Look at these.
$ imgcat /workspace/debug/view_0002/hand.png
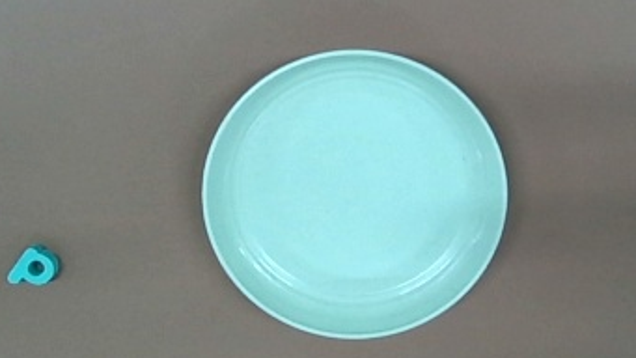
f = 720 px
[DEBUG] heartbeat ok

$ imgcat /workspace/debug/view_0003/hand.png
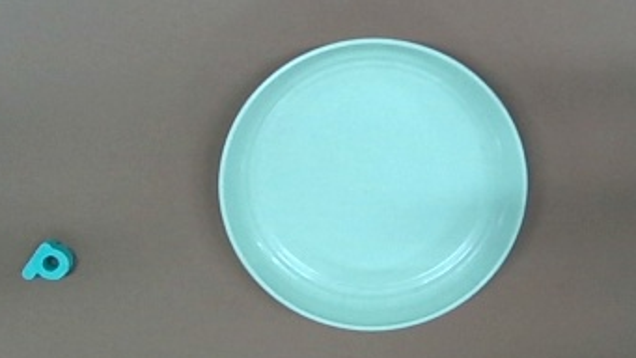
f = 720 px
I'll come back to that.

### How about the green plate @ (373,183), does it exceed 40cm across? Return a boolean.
false

